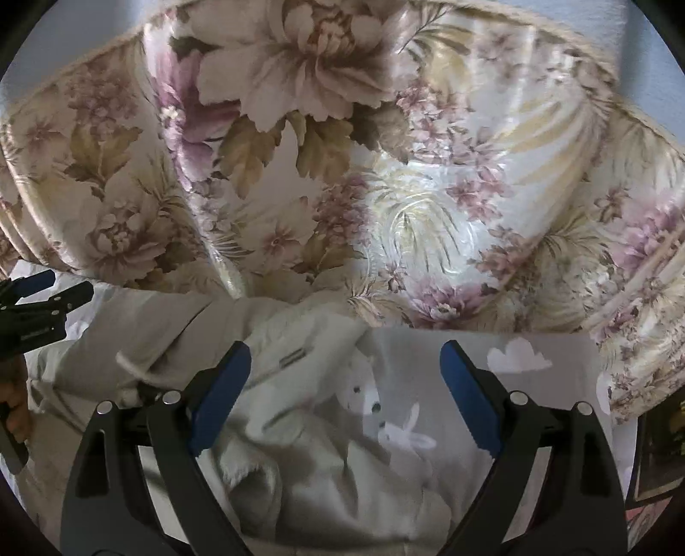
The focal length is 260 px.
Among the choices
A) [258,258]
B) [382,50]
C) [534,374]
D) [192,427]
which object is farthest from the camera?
[258,258]

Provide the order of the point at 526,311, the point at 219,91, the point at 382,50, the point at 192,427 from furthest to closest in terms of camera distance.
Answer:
the point at 526,311, the point at 382,50, the point at 219,91, the point at 192,427

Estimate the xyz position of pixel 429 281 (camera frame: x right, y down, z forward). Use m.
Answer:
(0.095, 0.008, 0.277)

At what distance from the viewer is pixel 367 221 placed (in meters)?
0.298

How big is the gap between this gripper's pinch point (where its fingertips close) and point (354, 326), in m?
0.082

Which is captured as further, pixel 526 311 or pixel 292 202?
pixel 526 311

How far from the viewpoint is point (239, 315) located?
0.209m

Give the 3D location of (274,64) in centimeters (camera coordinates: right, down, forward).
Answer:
(-4.7, -14.4, 13.4)

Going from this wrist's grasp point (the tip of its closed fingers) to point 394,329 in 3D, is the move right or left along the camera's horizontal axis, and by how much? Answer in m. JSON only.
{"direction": "right", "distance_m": 0.041}

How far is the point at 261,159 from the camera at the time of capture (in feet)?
0.612

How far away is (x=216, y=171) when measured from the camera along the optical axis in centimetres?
17.7

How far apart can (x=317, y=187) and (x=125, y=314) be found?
228 mm

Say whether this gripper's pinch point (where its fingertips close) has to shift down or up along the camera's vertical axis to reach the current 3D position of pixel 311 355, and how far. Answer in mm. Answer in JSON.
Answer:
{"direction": "down", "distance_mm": 25}

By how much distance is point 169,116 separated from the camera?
135 mm

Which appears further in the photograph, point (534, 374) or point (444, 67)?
point (534, 374)

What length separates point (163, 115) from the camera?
5.29 inches

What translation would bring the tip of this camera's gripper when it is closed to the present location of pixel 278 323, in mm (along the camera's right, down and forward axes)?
(-53, 3, 79)

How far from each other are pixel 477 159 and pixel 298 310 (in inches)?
7.38

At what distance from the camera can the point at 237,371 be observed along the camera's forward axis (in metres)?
0.096

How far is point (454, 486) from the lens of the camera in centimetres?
13.0

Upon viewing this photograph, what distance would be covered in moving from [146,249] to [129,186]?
4.06 inches

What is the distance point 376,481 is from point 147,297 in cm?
25.6

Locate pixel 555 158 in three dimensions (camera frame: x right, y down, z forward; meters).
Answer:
(0.140, -0.077, 0.119)

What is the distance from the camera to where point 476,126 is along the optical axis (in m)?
0.151

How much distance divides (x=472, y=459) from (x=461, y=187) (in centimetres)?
21.2

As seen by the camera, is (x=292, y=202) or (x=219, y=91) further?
(x=292, y=202)

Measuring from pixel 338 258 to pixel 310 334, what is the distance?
17.0cm
